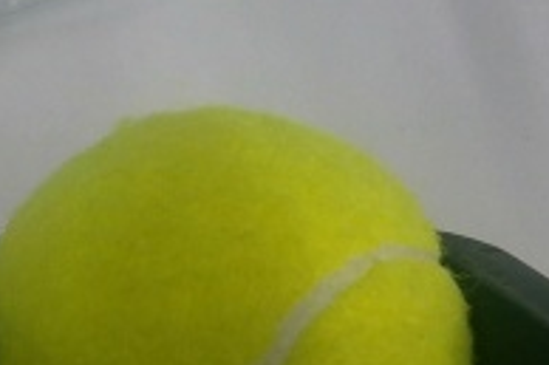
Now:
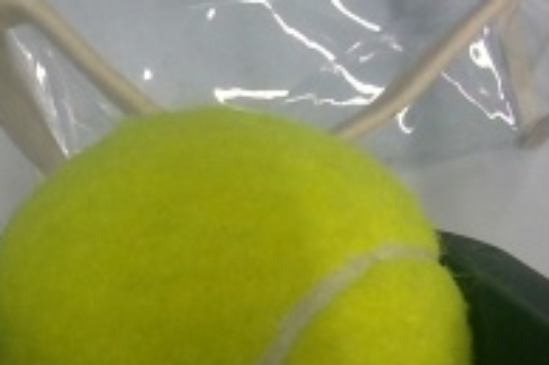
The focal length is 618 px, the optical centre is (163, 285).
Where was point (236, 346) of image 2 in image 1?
moved
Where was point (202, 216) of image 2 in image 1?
moved
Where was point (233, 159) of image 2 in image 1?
moved
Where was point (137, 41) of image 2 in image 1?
out of view
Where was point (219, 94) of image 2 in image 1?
out of view
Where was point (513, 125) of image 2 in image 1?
out of view
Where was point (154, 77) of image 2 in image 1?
out of view
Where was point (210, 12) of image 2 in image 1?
out of view
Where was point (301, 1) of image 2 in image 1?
out of view
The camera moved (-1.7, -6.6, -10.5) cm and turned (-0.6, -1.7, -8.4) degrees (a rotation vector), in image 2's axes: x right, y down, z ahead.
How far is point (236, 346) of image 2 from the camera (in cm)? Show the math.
Match in image 1: it moved, so can't triangulate
Depth ~ 6.4 cm
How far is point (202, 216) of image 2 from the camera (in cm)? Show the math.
Match in image 1: it moved, so can't triangulate
Depth ~ 6.9 cm
